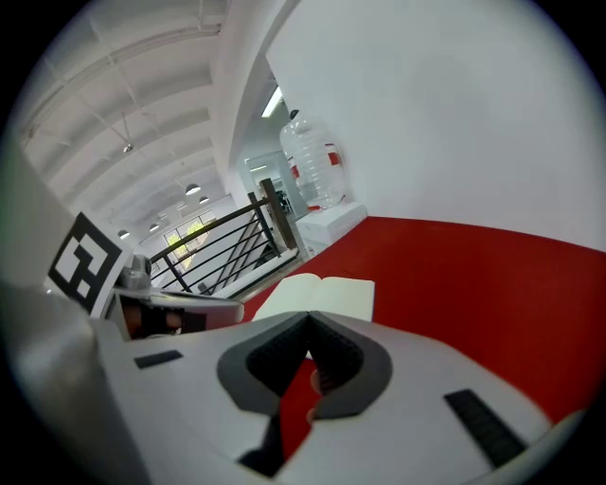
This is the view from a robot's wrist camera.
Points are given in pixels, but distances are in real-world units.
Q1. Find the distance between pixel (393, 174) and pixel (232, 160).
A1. 353.4 cm.

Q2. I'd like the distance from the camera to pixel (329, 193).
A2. 66.9 cm.

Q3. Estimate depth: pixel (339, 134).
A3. 59.6 cm.

